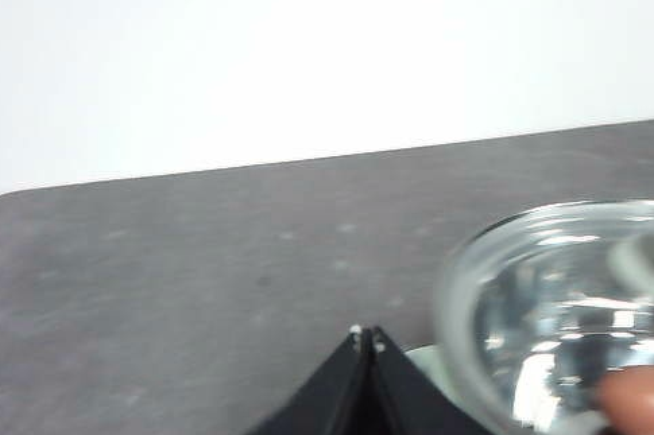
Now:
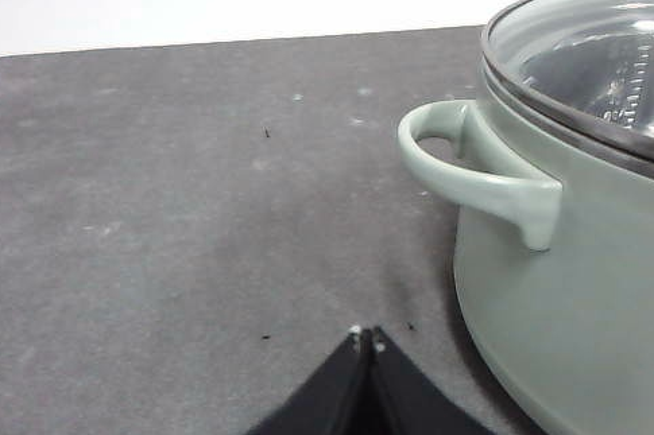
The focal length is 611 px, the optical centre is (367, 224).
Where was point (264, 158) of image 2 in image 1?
[260, 308]
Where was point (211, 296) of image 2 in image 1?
out of view
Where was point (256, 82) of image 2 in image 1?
[249, 218]
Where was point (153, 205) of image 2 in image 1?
[165, 366]
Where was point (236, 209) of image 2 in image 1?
[238, 369]
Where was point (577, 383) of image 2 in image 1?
out of view
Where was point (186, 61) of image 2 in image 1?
[184, 193]
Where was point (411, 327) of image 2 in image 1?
out of view
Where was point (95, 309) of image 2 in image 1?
out of view
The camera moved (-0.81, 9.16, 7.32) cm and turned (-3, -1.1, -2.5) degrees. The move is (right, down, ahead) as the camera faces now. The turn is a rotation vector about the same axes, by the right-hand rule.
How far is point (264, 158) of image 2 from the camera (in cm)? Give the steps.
Match in image 1: (260, 308)
Lens distortion: small
With the camera's turn undone = (260, 308) rotated by (3, 1.1, 2.5) degrees = (270, 271)
Parallax in y = 271 - 158 = 113 px
Pixels from centre = 271 - 224 = 47 px
Depth = (focal length * move down - pixels from centre * move ahead) / parallax = (611 * 9.16 - 47 * 7.32) / 113 = (5596.76 - 344.04) / 113 = 5252.72 / 113 = 46.5 cm
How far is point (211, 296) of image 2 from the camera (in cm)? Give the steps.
Match in image 1: out of view, so can't triangulate
Depth: about 32.8 cm
